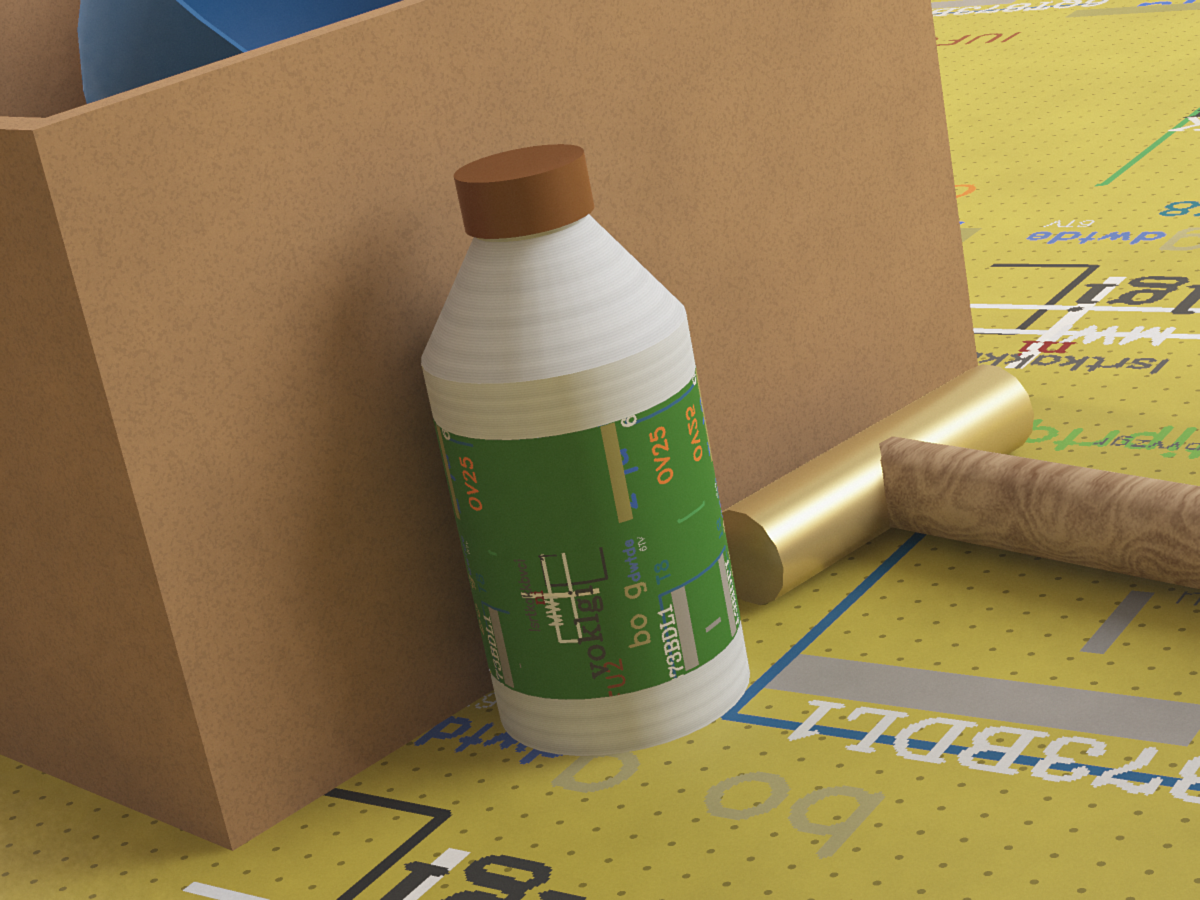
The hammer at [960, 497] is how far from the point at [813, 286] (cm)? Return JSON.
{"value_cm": 8.9}
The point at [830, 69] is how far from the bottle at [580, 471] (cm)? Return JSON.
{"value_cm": 18.7}
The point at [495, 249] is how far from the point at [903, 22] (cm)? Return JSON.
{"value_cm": 20.5}
